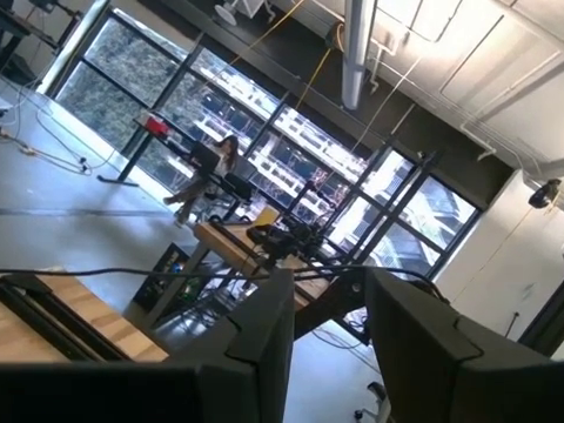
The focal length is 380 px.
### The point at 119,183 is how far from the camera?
4.6 metres

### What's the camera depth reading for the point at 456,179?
4.4 metres

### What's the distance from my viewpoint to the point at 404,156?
4.4 metres

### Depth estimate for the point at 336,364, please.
3.8 metres

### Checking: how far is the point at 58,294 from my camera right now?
0.7 metres

